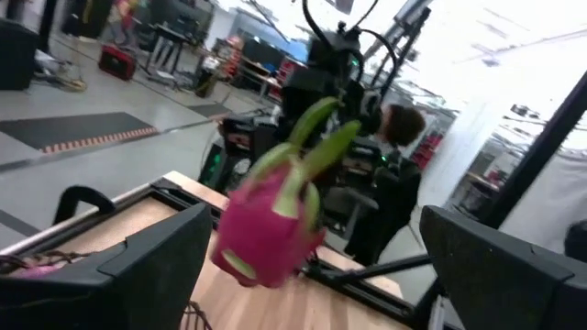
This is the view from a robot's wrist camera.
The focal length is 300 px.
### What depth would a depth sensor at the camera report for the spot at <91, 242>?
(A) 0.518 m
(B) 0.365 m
A

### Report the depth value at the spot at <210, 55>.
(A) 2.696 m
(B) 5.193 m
B

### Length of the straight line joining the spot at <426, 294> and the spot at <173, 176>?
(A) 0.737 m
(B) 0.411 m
A

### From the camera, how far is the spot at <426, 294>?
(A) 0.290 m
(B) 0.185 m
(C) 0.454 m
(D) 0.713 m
D

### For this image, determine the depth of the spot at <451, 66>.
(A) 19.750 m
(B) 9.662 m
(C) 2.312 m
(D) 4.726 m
D

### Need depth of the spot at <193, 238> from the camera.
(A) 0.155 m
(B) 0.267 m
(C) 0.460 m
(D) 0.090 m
D

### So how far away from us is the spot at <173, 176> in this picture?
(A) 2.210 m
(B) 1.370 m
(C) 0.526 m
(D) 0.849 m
D

